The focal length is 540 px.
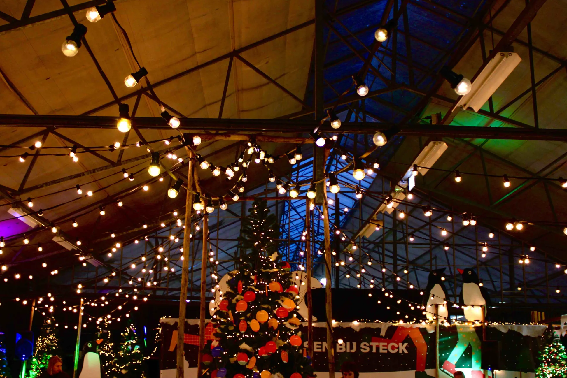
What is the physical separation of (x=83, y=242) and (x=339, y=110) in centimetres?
813

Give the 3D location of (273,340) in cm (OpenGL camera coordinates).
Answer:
(-12, -173, -615)

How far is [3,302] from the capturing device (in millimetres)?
15363

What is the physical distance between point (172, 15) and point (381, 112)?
10.1 metres

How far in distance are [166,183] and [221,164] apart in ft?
6.15

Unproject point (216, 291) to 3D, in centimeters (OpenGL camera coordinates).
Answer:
(-130, -199, -1047)

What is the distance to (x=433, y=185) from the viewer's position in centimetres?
1735

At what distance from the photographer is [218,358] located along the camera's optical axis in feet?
20.1

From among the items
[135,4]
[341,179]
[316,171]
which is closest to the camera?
[135,4]

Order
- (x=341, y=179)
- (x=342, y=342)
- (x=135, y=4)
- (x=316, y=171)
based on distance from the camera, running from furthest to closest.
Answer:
(x=341, y=179)
(x=342, y=342)
(x=316, y=171)
(x=135, y=4)

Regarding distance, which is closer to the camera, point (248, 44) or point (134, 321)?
point (248, 44)

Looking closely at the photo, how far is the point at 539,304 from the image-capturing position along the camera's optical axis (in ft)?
60.5

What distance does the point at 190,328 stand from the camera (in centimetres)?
1206

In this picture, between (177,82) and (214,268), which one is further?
(214,268)

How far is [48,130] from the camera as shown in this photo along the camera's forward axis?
25.8 ft

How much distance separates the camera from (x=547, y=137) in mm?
7402

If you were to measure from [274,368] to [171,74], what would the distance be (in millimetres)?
4642

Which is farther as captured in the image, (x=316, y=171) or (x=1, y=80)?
(x=316, y=171)

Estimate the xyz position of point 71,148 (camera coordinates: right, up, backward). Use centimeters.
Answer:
(-277, 53, -697)

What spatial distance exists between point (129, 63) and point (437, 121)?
4.71 meters

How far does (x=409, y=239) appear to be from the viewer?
19.8m

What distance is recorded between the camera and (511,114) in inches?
447

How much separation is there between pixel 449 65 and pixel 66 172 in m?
7.86
